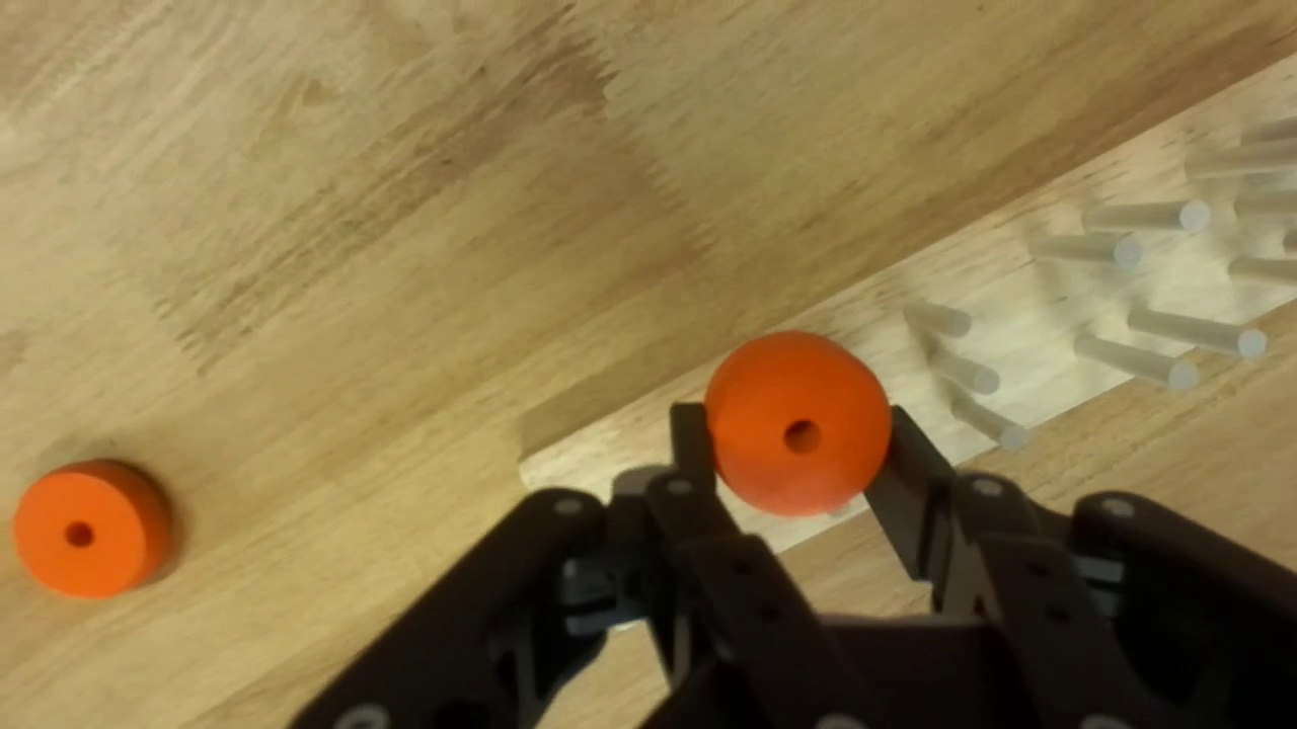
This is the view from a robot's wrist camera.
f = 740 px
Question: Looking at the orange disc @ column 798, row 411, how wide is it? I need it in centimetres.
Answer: roughly 3.6 centimetres

